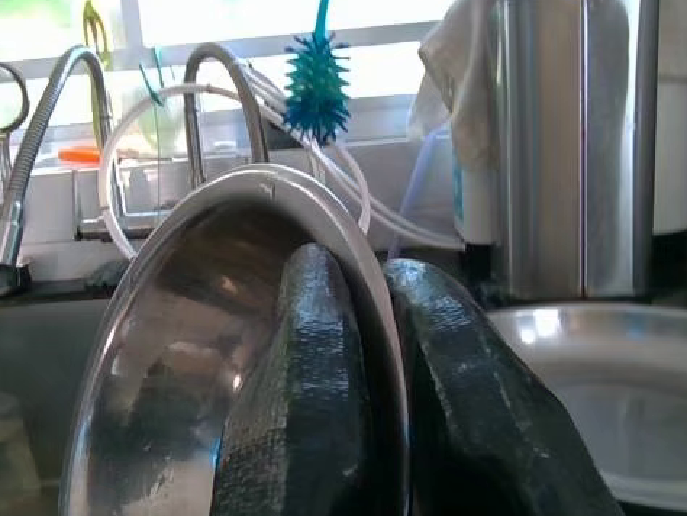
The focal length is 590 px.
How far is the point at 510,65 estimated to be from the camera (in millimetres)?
455

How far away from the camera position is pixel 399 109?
726 mm

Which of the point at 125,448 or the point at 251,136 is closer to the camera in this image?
the point at 125,448

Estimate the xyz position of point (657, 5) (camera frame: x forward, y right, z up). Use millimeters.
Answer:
(430, 226, 183)

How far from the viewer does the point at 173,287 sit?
0.166m

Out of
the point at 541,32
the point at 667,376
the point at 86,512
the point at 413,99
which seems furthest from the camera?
the point at 413,99

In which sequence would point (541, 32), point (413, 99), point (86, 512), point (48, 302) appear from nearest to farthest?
point (86, 512)
point (541, 32)
point (48, 302)
point (413, 99)

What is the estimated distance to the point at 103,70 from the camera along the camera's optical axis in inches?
24.49

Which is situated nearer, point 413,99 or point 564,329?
point 564,329

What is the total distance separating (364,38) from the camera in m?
0.687

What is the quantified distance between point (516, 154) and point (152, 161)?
0.417m

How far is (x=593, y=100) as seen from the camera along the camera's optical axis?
0.436m

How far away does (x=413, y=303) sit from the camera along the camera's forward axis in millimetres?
81

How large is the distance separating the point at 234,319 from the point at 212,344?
11 millimetres

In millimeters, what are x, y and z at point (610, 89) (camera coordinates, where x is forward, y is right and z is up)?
(434, 194, 123)

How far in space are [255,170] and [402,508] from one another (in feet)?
0.264

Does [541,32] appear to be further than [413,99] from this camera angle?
No

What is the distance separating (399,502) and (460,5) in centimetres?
55.5

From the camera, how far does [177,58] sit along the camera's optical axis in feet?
2.163

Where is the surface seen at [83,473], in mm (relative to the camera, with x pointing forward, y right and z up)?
(167, -77, -64)

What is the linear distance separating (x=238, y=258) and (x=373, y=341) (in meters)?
0.081

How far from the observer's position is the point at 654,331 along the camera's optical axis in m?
0.347
